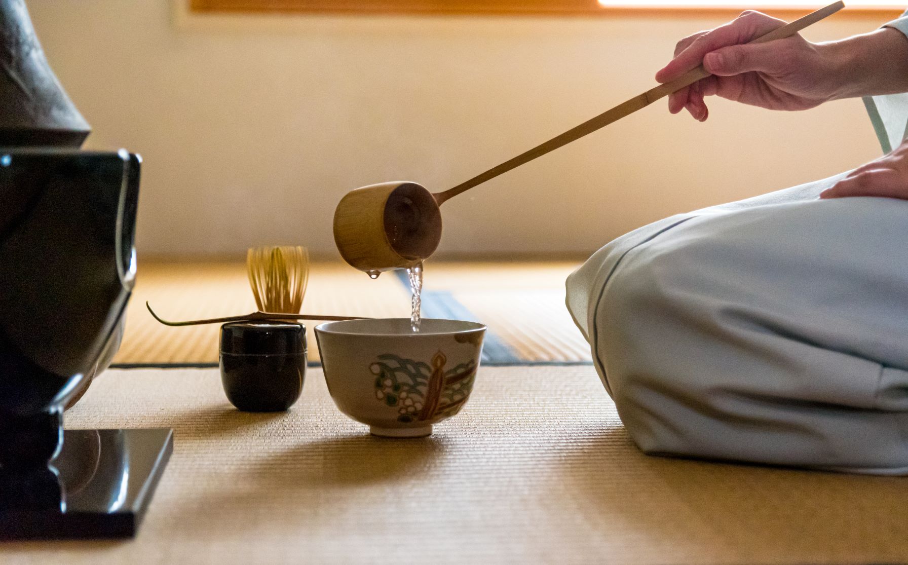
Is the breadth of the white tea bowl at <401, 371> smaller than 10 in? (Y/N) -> Y
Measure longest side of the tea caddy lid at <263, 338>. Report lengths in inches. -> around 2.6 in
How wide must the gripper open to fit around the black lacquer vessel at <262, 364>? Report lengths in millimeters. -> My estimate is 67 mm.
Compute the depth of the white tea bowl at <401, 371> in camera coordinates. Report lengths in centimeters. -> Approximately 89.5 cm.
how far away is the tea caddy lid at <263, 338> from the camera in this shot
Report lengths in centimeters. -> It's 99.8 cm away.
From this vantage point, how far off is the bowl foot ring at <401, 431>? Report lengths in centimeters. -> I'd say 93.7 cm.
